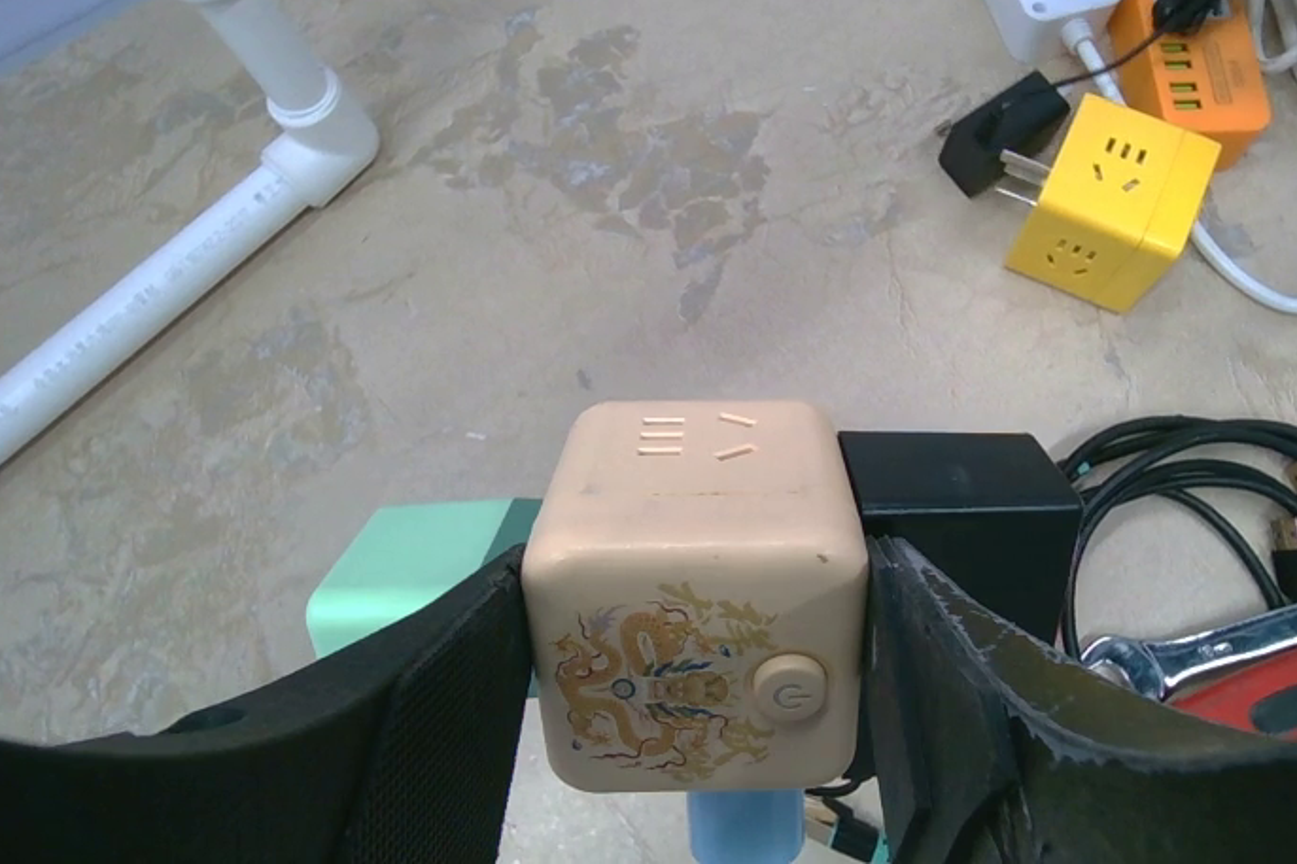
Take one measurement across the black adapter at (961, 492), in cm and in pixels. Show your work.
True size: about 4.7 cm
Edge pixels: (863, 431), (1069, 559)
Apparent size = sqrt((1069 - 863)^2 + (559 - 431)^2) = 243 px
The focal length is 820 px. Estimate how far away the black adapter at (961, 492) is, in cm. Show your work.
Depth = focal length * true size / apparent size = 820 * 4.7 / 243 = 15.9 cm
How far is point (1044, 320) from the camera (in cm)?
36.7
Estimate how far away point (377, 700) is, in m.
0.080
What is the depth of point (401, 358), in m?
0.370
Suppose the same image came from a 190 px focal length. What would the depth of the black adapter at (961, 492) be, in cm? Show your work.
Depth = focal length * true size / apparent size = 190 * 4.7 / 243 = 3.7 cm
